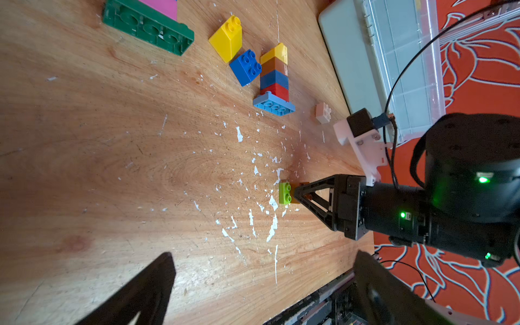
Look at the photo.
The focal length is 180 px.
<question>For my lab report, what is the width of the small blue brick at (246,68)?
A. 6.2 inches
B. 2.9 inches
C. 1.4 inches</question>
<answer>C</answer>
